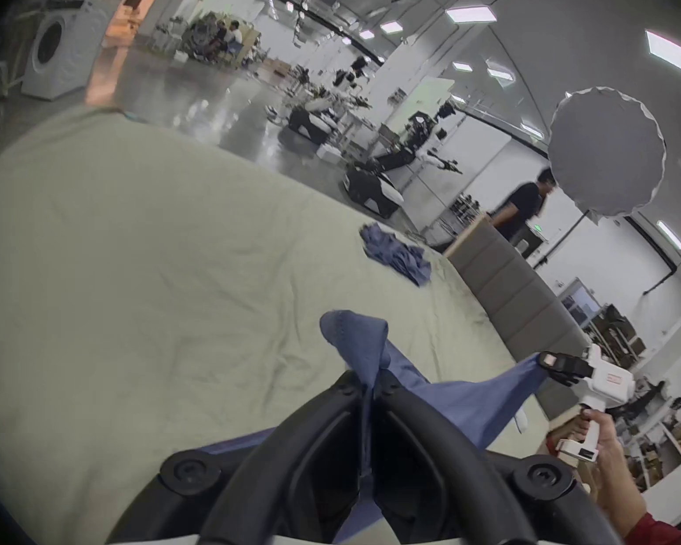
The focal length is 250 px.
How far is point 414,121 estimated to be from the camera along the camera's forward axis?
91.53 inches

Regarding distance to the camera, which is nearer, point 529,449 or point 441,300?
point 529,449

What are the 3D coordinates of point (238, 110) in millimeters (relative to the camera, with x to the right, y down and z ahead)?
(-1467, -2196, 2804)

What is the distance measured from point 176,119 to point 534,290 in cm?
298.2

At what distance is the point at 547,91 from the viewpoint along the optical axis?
12.868 ft

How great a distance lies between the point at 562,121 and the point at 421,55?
527.2 centimetres

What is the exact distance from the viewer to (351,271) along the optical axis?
69.9cm

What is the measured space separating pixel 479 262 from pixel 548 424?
934mm

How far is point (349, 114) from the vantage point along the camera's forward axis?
10.638 ft

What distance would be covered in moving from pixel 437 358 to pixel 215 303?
56.4 centimetres

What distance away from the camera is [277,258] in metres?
0.559

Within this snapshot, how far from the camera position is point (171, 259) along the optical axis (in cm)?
38.0

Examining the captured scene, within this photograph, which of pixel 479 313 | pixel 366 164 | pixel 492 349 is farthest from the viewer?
pixel 366 164

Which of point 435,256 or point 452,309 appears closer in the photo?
point 452,309

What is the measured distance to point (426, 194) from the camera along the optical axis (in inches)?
124.57

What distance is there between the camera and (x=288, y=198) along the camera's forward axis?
2.629ft

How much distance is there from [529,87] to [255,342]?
350.07 inches

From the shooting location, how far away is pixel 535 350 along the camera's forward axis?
0.882 meters

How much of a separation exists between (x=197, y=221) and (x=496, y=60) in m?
8.680

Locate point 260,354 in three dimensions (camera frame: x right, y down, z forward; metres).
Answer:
(-0.127, 0.128, 0.370)

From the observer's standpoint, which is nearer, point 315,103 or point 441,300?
point 441,300

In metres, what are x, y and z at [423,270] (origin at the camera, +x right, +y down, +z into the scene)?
(0.336, -0.005, 0.976)

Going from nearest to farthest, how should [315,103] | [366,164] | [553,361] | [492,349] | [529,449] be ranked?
[553,361] < [529,449] < [492,349] < [366,164] < [315,103]
